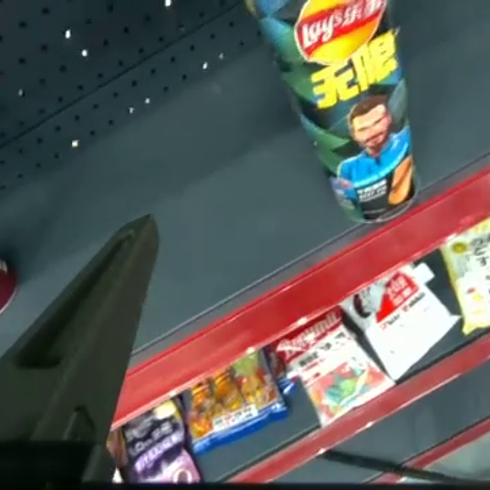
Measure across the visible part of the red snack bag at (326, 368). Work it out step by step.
Physical size ≈ 10.8 cm
Endpoints: (302, 385), (360, 346)
Size in pixels = sqrt((360 - 302)^2 + (385 - 346)^2) = 70 px
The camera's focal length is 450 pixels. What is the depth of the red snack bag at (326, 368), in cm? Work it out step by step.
Depth = focal length * physical size / size in pixels = 450 * 10.8 / 70 = 69.4 cm
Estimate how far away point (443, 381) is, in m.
0.69
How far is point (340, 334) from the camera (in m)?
0.69
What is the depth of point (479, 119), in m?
0.35
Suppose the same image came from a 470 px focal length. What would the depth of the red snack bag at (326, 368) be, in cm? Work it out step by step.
Depth = focal length * physical size / size in pixels = 470 * 10.8 / 70 = 72.5 cm
